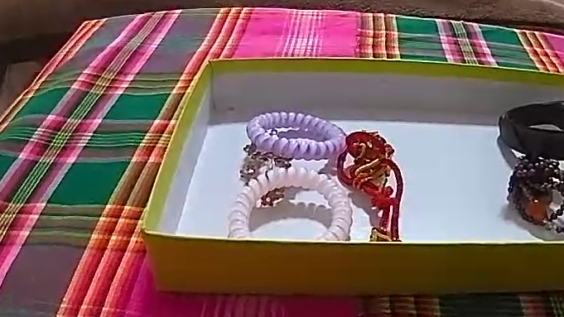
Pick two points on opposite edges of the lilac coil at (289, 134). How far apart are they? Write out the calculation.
Physical span ≈ 5.3 cm
Opposite edges: (247, 132), (345, 138)
Span in pixels = √((345 - 247)² + (138 - 132)²) = 98 px
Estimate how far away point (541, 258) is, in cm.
19.2
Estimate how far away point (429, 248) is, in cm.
18.4
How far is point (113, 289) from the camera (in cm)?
20.1
